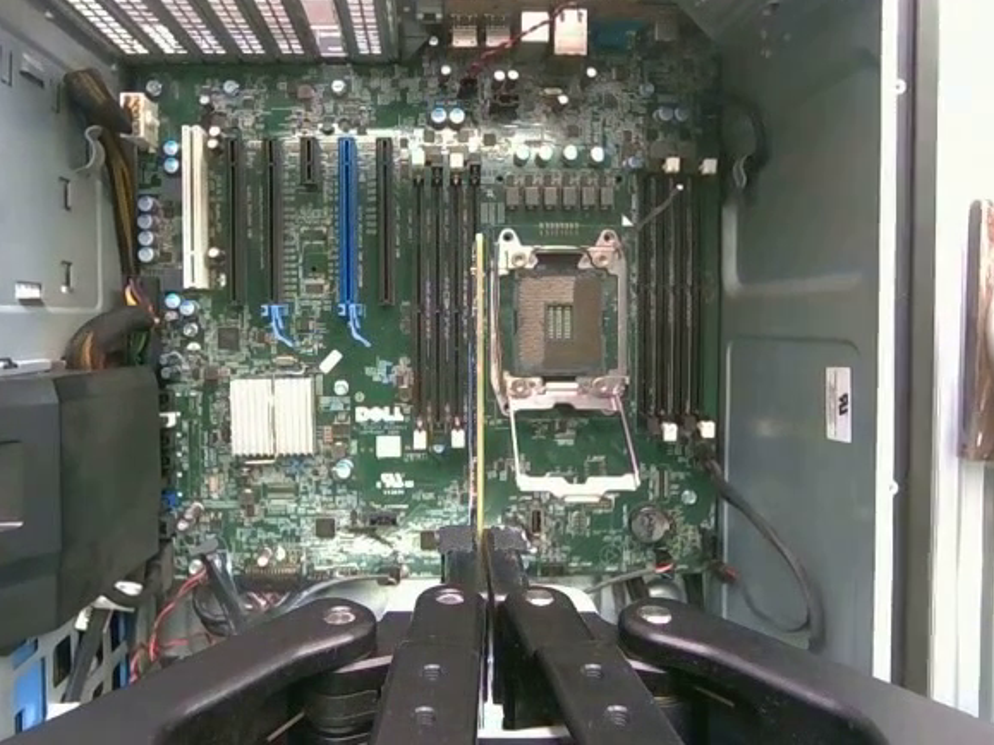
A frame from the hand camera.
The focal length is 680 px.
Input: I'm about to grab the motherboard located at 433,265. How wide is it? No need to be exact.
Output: 12 inches.
